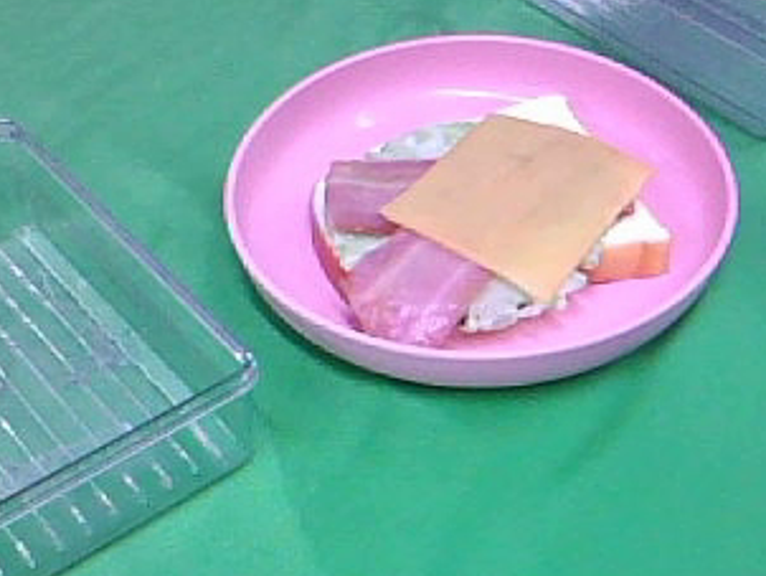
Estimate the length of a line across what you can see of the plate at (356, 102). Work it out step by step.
Real span ~ 20.7 cm
Edge pixels: (227, 210), (736, 210)
Span in pixels = 736 - 227 = 509 px
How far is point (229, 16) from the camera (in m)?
0.66
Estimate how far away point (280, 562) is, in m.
0.43
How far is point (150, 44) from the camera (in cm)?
64.6
